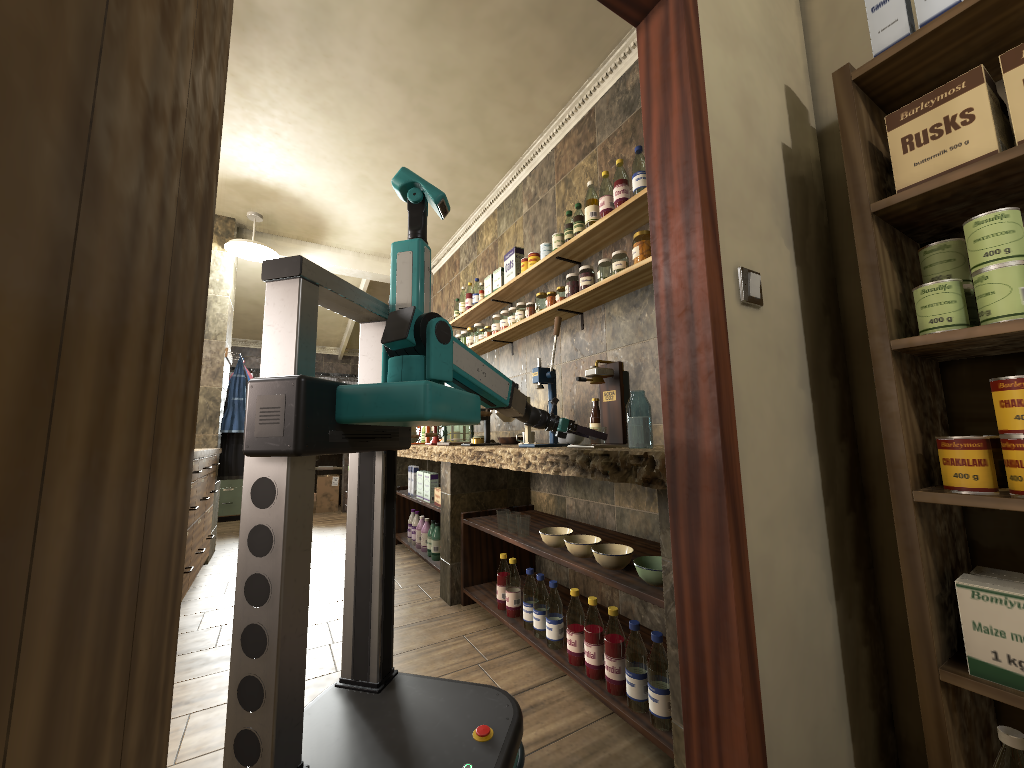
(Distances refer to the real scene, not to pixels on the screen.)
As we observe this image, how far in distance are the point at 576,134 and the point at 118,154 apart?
268.3 cm

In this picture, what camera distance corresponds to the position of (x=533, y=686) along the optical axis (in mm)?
1524

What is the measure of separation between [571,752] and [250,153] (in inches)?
143.87

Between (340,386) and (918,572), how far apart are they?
1.289 meters

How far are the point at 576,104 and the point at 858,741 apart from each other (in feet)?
9.481

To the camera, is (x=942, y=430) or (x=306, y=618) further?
(x=942, y=430)

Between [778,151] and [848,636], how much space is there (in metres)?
1.309

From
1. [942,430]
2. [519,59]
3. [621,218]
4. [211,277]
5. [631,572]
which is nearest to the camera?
[942,430]

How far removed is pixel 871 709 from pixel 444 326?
1.453 metres

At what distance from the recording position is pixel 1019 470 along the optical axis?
2.377 feet

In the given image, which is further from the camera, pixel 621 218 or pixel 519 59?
pixel 519 59

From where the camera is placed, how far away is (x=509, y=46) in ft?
6.593

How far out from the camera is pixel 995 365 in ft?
3.118

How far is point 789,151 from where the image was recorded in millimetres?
1179

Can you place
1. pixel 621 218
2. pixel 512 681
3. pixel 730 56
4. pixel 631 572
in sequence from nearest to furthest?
1. pixel 730 56
2. pixel 631 572
3. pixel 512 681
4. pixel 621 218

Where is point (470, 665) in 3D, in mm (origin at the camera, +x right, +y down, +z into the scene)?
(-174, 1179, 1672)

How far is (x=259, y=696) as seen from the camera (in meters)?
0.777

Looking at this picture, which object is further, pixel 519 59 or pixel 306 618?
pixel 519 59

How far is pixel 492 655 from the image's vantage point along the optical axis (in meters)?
1.746

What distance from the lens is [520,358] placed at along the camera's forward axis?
2.828m

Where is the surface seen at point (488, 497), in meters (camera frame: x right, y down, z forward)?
(-0.145, 0.701, 2.466)

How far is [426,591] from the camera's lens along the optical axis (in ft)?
8.180

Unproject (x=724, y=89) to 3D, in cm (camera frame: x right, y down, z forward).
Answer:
(54.7, -75.8, 102.8)
